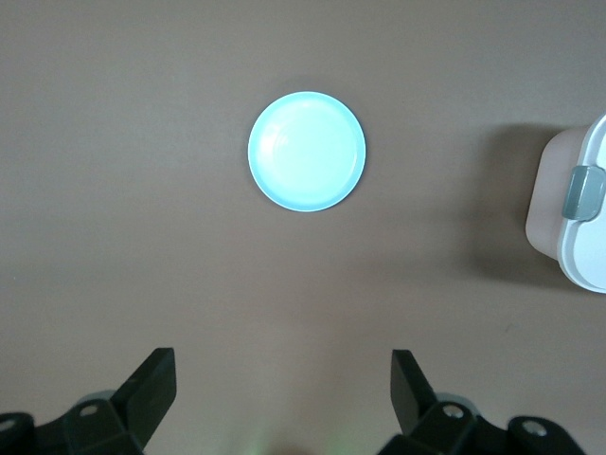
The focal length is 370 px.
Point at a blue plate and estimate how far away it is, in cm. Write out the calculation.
Position in the image: (306, 144)
Edge pixels: (306, 92), (306, 211)
Span in the image = 211 − 92 = 119 px
Actual span ≈ 18.5 cm
Depth = focal length × actual span / span in the image = 370 × 18.5 / 119 = 57.5 cm
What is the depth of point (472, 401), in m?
0.658
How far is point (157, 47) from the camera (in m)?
0.578
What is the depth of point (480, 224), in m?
0.602
